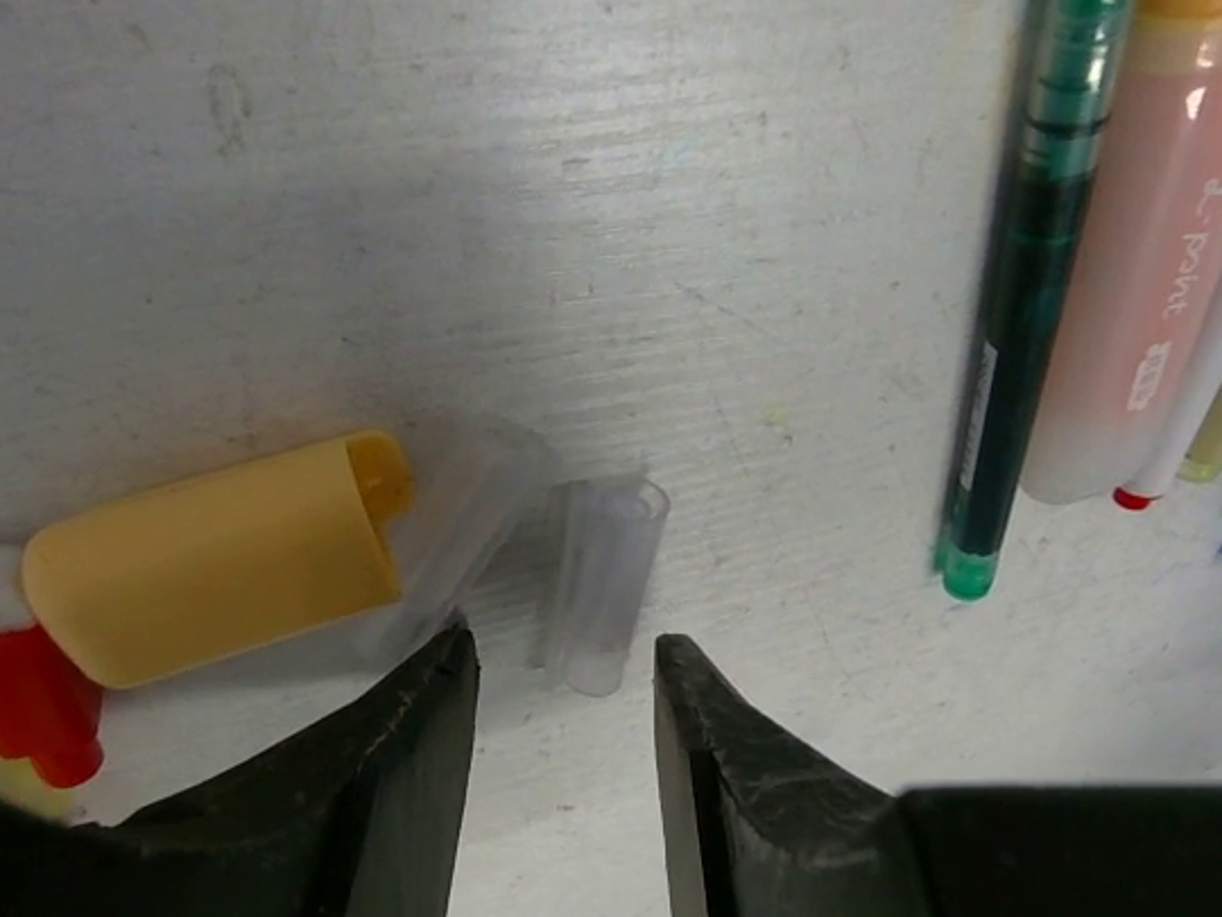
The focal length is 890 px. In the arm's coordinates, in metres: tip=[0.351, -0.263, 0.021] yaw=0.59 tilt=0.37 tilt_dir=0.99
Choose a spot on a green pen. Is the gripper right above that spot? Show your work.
Green pen: at (1030, 295)
Where the gripper would land: (550, 625)
Offset right in the image ≈ 0.071 m
Offset up in the image ≈ 0.054 m
Image right, in the arm's axes = (cos(yaw), sin(yaw)) = (cos(0.59), sin(0.59)) = (0.831, 0.556)
Image up, in the arm's axes = (-sin(yaw), cos(yaw)) = (-0.556, 0.831)
Move = offset right × image right + offset up × image up = 0.071 × (0.831, 0.556) + 0.054 × (-0.556, 0.831) = (0.029, 0.084) m
New position = tip + move = (0.351, -0.263) + (0.029, 0.084) = (0.380, -0.179) m
Length of the move = √(0.029² + 0.084²) = 0.089 m
Lined up (within 0.02 m)? 0.089 ≥ 0.02, so no
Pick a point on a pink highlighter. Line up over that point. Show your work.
Pink highlighter: at (1189, 250)
Where the gripper would land: (550, 625)
Offset right in the image ≈ 0.089 m
Offset up in the image ≈ 0.062 m
Image right, in the arm's axes = (cos(yaw), sin(yaw)) = (cos(0.59), sin(0.59)) = (0.831, 0.556)
Image up, in the arm's axes = (-sin(yaw), cos(yaw)) = (-0.556, 0.831)
Move = offset right × image right + offset up × image up = 0.089 × (0.831, 0.556) + 0.062 × (-0.556, 0.831) = (0.039, 0.101) m
New position = tip + move = (0.351, -0.263) + (0.039, 0.101) = (0.390, -0.162) m
Length of the move = √(0.039² + 0.101²) = 0.108 m
Lined up before moving (within 0.02 m)? 0.108 ≥ 0.02, so no
